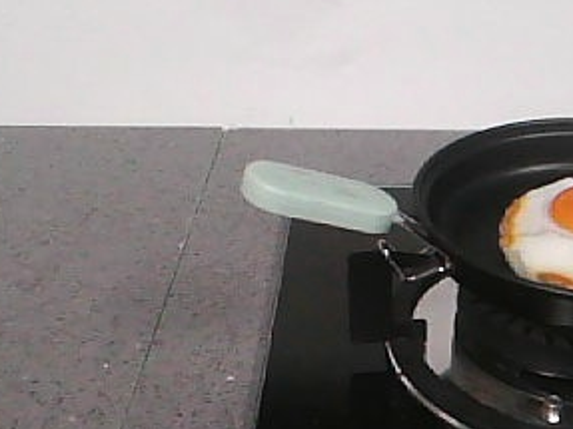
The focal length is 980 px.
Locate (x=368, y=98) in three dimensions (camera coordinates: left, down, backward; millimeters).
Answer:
(-59, -83, -708)

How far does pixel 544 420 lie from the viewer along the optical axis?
40.9cm

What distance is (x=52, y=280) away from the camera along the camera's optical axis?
0.553 m

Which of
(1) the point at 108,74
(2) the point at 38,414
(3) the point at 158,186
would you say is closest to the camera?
(2) the point at 38,414

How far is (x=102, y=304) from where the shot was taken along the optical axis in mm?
529

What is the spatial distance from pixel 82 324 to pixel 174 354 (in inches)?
2.24

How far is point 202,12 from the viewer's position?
68.6cm

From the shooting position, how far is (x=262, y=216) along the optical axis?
608 millimetres

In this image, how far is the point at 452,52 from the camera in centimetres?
68.5

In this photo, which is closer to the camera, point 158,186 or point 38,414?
point 38,414

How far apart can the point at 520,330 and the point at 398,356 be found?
0.194ft

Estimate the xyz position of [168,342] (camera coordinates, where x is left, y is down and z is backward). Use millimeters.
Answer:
(59, 65, -496)

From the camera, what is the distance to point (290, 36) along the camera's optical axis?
690mm

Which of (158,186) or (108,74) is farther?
(108,74)

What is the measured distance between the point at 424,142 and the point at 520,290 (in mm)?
334

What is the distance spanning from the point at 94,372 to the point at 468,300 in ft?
0.599

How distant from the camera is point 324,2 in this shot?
26.58 inches

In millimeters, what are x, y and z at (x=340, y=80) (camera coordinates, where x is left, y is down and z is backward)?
(-39, -95, -703)

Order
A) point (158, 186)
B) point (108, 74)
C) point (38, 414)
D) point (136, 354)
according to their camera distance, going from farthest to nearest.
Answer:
point (108, 74), point (158, 186), point (136, 354), point (38, 414)

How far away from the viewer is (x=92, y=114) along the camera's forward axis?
28.79 inches

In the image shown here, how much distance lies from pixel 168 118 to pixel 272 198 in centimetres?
36.5

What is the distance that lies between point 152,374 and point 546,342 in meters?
0.187
